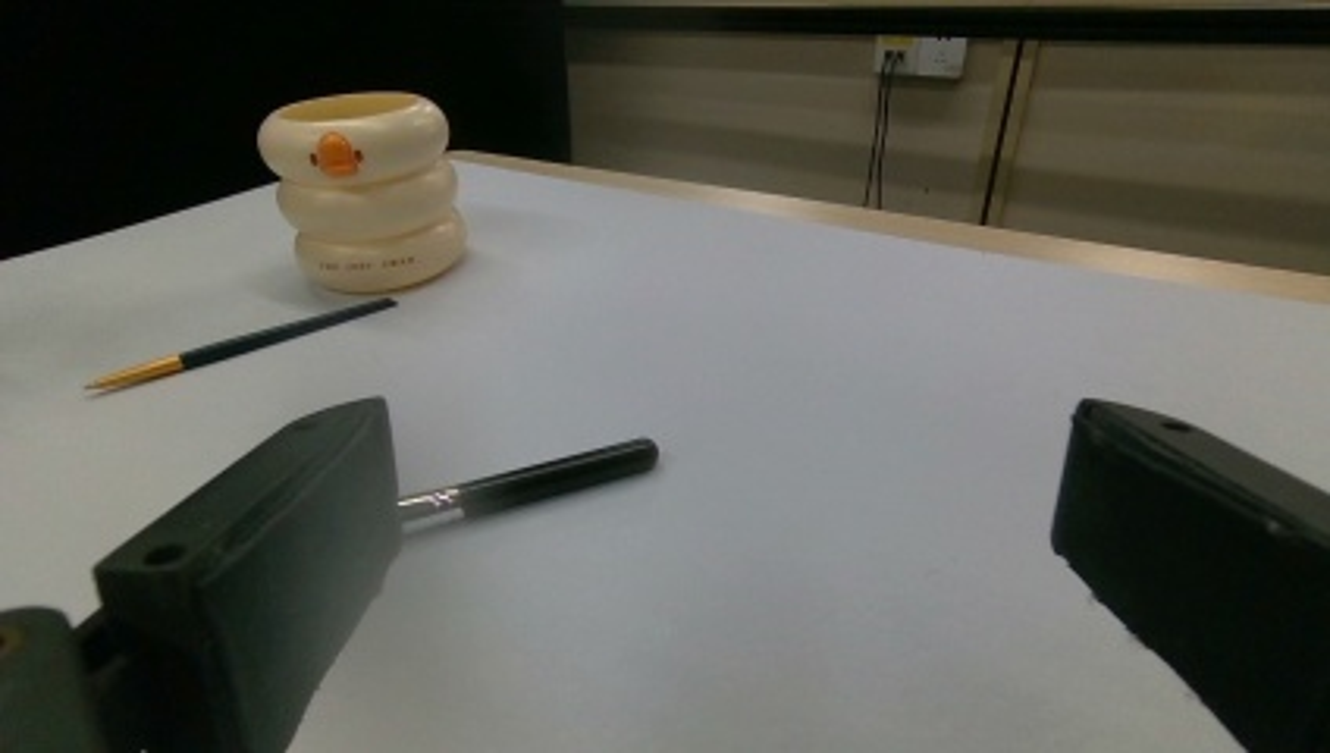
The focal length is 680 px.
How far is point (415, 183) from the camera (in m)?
0.380
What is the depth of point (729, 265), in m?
0.410
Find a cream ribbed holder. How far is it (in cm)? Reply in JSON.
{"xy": [352, 149], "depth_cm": 34.8}
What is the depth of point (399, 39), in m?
1.041
